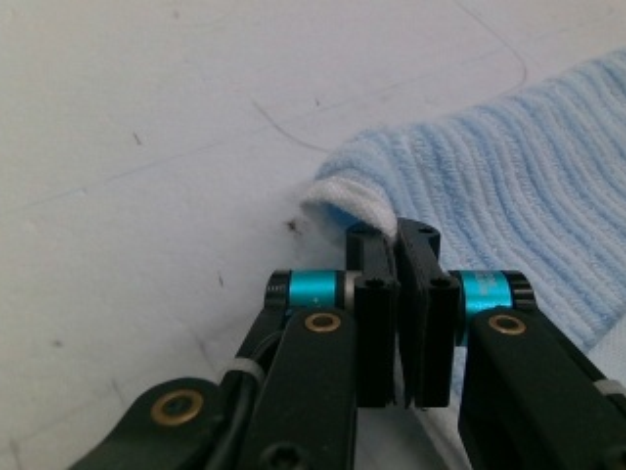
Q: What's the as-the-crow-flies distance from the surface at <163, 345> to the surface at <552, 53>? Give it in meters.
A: Estimated: 0.238 m.
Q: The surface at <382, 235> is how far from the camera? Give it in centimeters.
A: That's 9.8 cm.
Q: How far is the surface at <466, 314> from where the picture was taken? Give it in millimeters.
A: Estimated at 78 mm.
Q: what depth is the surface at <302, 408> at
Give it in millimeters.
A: The surface at <302, 408> sits about 54 mm away.
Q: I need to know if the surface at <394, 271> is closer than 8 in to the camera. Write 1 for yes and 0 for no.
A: 1
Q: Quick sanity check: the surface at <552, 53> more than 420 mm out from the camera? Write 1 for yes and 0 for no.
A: 0
